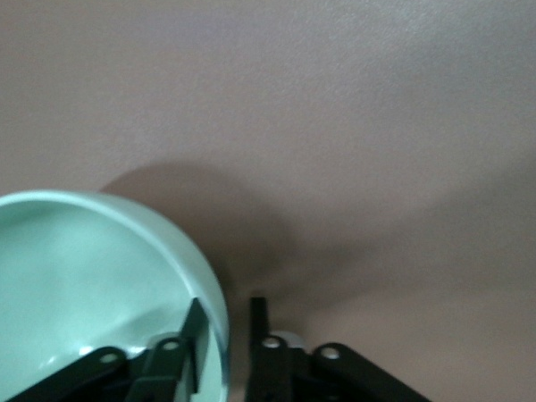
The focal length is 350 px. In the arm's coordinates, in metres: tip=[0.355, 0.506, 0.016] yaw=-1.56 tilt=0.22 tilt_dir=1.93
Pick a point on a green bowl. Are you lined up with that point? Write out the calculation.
Green bowl: at (74, 272)
Spot straight below the gripper: (239, 294)
Gap right in the picture ≈ -0.083 m
Gap up in the picture ≈ 0.015 m
Picture right, in the arm's axes = (cos(yaw), sin(yaw)) = (cos(-1.56), sin(-1.56)) = (0.011, -1.000)
Picture up, in the arm's axes = (-sin(yaw), cos(yaw)) = (1.000, 0.011)
Move = gap right × picture right + gap up × picture up = -0.083 × (0.011, -1.000) + 0.015 × (1.000, 0.011) = (0.014, 0.083) m
Target = tip + move = (0.355, 0.506) + (0.014, 0.083) = (0.369, 0.589) m
Distance to move = √(0.014² + 0.083²) = 0.084 m
Lined up (within 0.02 m)? 0.084 ≥ 0.02, so no
